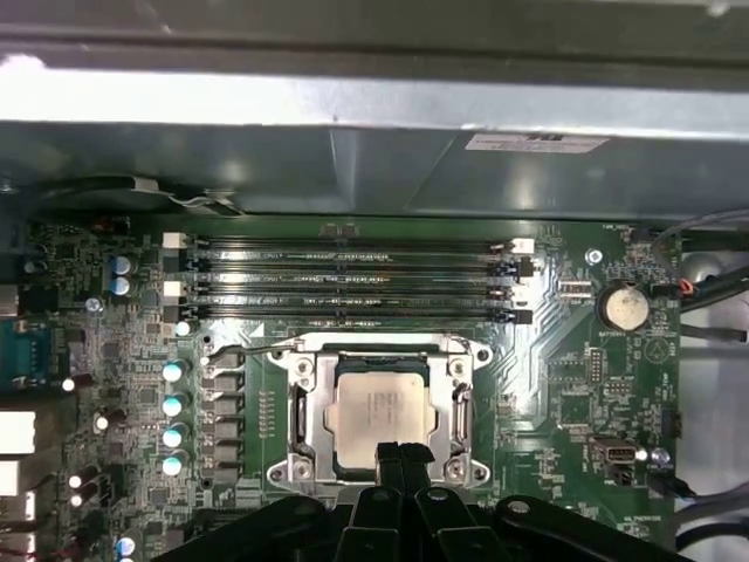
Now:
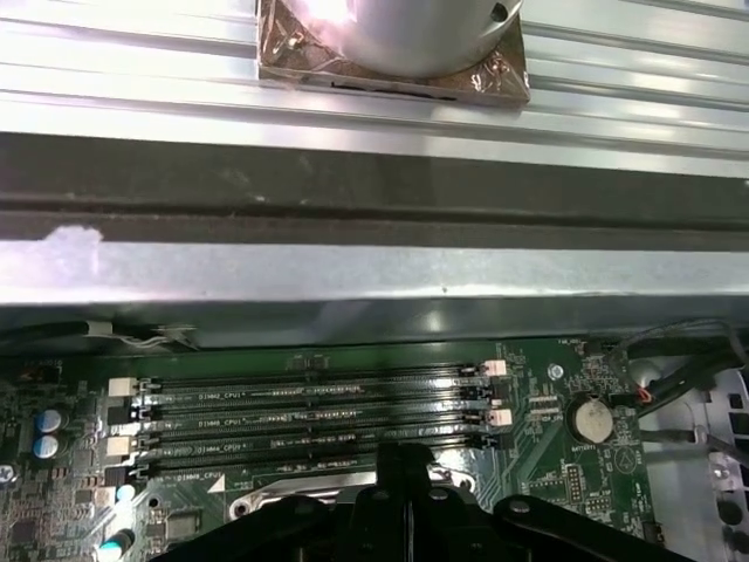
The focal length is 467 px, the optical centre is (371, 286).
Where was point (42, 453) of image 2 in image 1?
[118, 291]
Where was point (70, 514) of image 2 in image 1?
[143, 341]
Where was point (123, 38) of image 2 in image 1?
out of view
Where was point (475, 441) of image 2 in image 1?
[496, 316]
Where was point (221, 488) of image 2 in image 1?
[261, 334]
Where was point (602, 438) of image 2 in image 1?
[632, 326]
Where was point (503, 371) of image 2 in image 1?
[531, 250]
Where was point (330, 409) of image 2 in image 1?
[359, 274]
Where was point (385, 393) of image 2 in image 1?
[412, 264]
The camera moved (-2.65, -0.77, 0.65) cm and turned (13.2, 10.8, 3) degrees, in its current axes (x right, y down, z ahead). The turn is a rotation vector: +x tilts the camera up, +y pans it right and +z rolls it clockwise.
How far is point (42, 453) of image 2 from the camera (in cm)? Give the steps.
Same point in image 1: (118, 291)
Lens distortion: small
Without the rotation = (118, 291) rotated by (-13.2, -10.8, -3) degrees = (-19, 428)
Parallax in x = -19 - 42 = -61 px
Pixels from centre = -19 - 371 = -390 px
Depth = (focal length * move right - pixels from centre * move ahead) / parallax = (467 * (-2.65) - (-390) * 0.65) / (-61) = (-1237.55 - (-253.5)) / (-61) = -984.05 / (-61) = 16.1 cm
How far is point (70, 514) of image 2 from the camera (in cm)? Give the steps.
Same point in image 1: (143, 341)
Lens distortion: small
Without the rotation = (143, 341) rotated by (-13.2, -10.8, -3) degrees = (8, 488)
Parallax in x = 8 - 70 = -62 px
Pixels from centre = 8 - 371 = -363 px
Depth = (focal length * move right - pixels from centre * move ahead) / parallax = (467 * (-2.65) - (-363) * 0.65) / (-62) = (-1237.55 - (-235.95)) / (-62) = -1001.6 / (-62) = 16.2 cm
